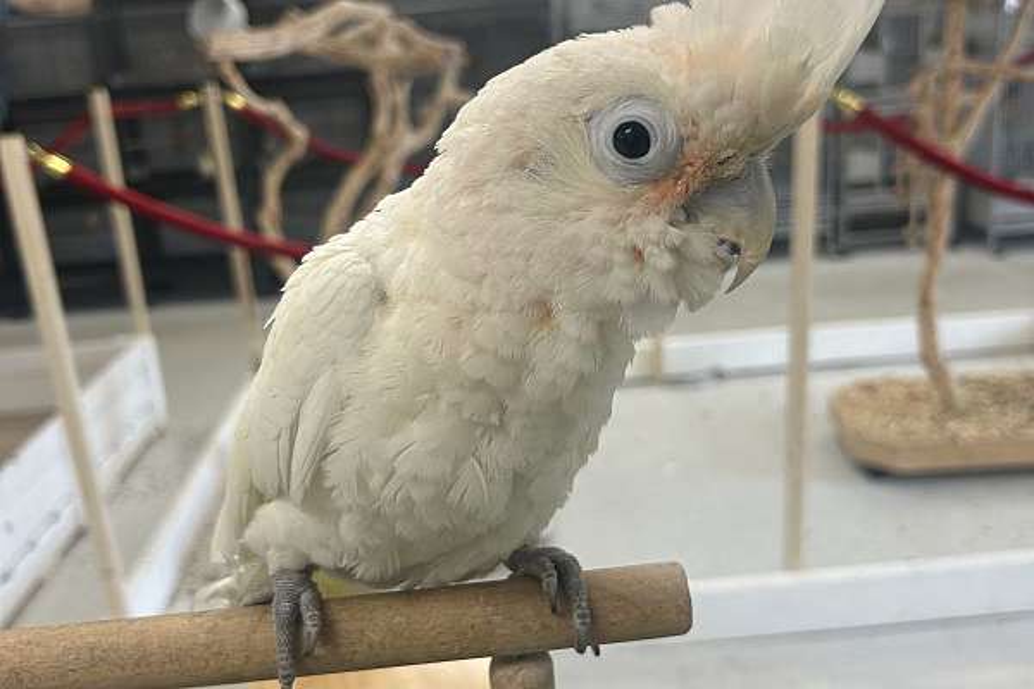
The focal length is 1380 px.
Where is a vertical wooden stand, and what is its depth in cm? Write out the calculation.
Location: (800, 336)
Endpoints: (790, 567), (810, 119)
Apparent span = sqrt((810 - 790)**2 + (567 - 119)**2) = 448 px
Real span ~ 50.9 cm
Distance = focal length * real span / apparent span = 1380 * 50.9 / 448 = 156.8 cm
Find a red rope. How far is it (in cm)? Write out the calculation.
Location: (181, 216)
Endpoints: (62, 176), (300, 257)
Apparent span = sqrt((300 - 62)**2 + (257 - 176)**2) = 251 px
Real span ~ 30.7 cm
Distance = focal length * real span / apparent span = 1380 * 30.7 / 251 = 168.8 cm
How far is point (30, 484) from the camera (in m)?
1.901
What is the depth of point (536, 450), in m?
0.904
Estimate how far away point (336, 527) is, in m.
0.982
